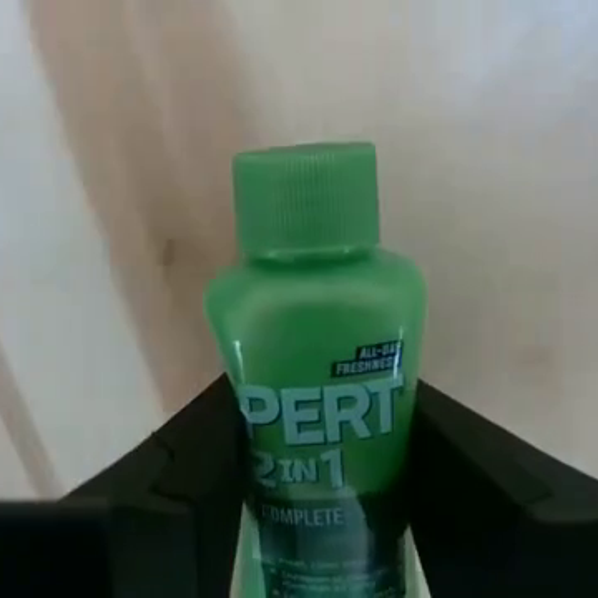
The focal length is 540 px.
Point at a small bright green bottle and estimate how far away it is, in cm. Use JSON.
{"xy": [309, 316], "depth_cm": 7.7}
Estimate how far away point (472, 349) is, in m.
0.111
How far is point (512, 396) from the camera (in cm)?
11.2
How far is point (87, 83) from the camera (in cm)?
10.7
